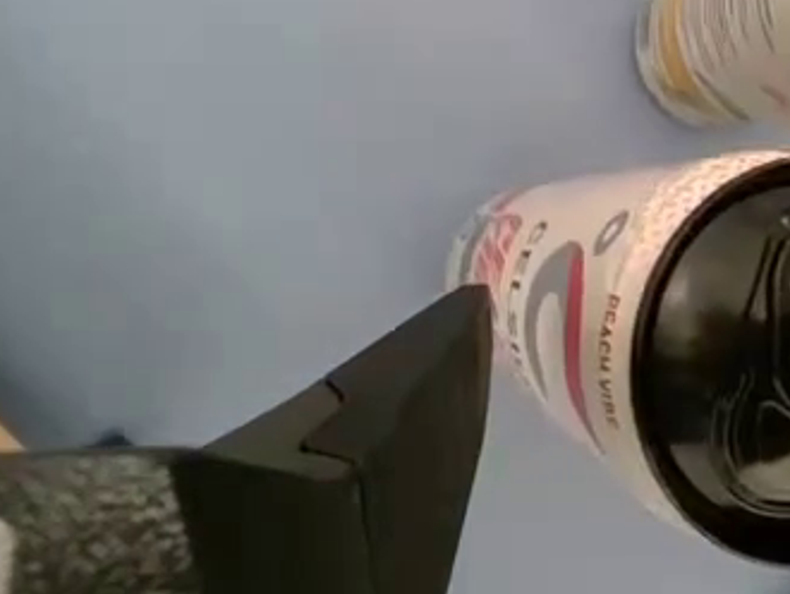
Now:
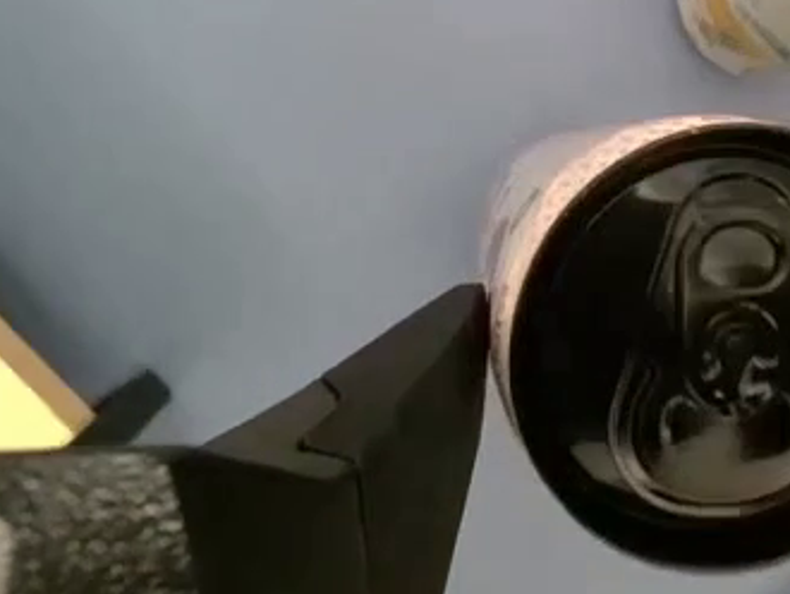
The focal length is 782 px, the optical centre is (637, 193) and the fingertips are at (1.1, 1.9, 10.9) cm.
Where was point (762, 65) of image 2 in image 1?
[719, 121]
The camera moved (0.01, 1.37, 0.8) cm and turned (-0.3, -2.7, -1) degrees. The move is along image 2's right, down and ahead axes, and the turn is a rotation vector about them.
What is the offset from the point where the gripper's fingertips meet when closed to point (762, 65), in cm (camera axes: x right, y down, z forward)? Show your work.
Same point in image 1: (719, 121)
Lens distortion: small
With the camera's turn undone = (719, 121) rotated by (0.3, 2.7, 1) degrees = (758, 118)
Shift in y = 118 - 65 = 53 px
Pixels from centre = 118 - 193 = -75 px
Depth = (focal length * move down - pixels from centre * move ahead) / shift = (782 * 1.37 - (-75) * 0.8) / 53 = (1071.34 - (-60)) / 53 = 1131.34 / 53 = 21.3 cm
Right of the camera = (x - centre x) * depth / focal length = (762 - 637) * 21.3 / 782 = 3.4 cm
Down from the camera = (y - centre y) * depth / focal length = (65 - 193) * 21.3 / 782 = -3.5 cm
From the fingertips = (right, down, depth) - fingertips = (3.4, -3.5, 21.3) - (1.1, 1.9, 10.9) = (2.3, -5.4, 10.4) cm
Would the fingertips close on that exact spot? no
